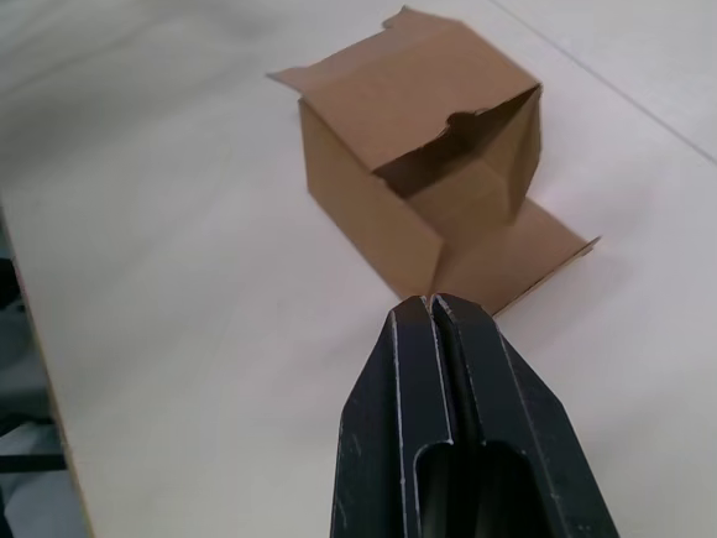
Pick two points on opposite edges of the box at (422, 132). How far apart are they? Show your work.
Physical size ~ 15.7 cm
Opposite edges: (373, 36), (508, 302)
Apparent size = sqrt((508 - 373)**2 + (302 - 36)**2) = 298 px
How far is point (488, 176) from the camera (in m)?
0.285
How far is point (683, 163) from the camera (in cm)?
29.5
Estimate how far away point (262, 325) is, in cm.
24.4
